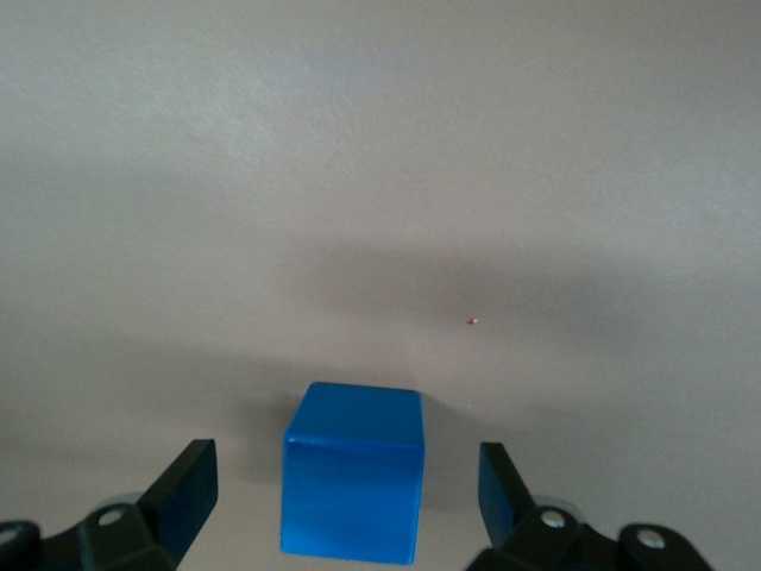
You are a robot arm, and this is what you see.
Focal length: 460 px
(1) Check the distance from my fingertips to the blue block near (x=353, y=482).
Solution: ~0.9 cm
